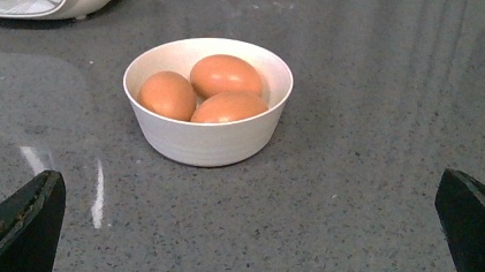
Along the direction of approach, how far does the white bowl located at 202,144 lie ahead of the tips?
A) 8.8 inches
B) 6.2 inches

B) 6.2 inches

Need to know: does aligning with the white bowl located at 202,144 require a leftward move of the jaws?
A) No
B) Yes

B) Yes

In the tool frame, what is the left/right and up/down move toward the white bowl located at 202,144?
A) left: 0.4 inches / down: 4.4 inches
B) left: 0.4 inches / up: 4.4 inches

A) left: 0.4 inches / down: 4.4 inches

